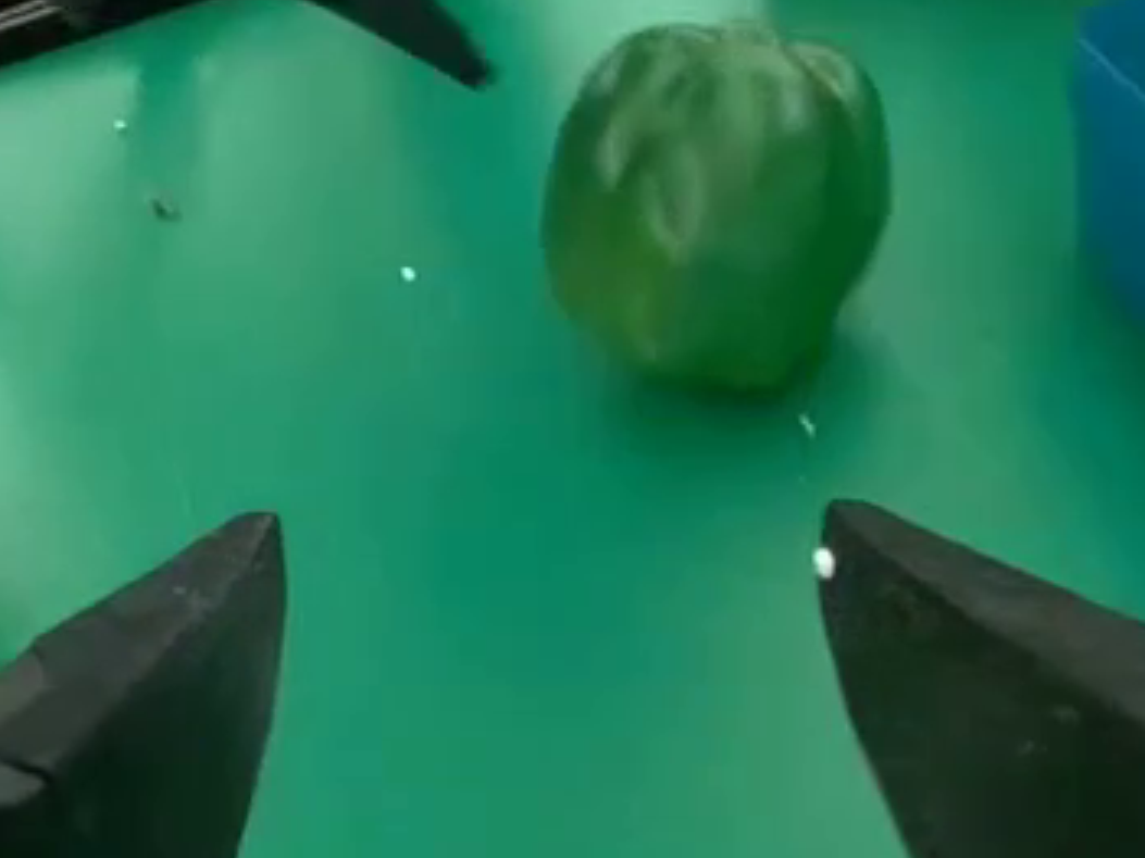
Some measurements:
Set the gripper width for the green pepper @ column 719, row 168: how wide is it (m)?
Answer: 0.079 metres.
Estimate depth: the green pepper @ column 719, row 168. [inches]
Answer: 9.4 inches.
